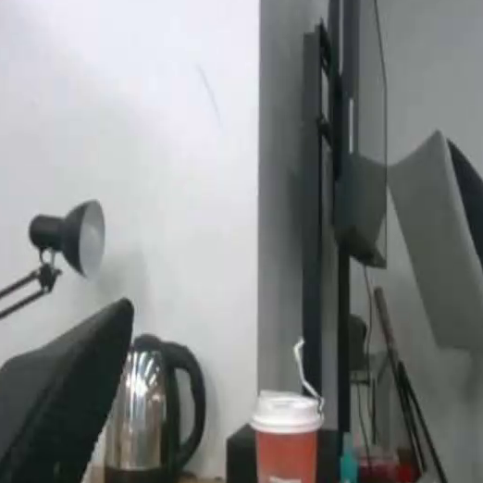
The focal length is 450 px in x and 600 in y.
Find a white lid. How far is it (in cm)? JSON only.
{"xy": [283, 411], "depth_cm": 54.7}
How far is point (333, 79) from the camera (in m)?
1.146
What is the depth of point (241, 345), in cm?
99.5
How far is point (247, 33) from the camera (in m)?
1.025
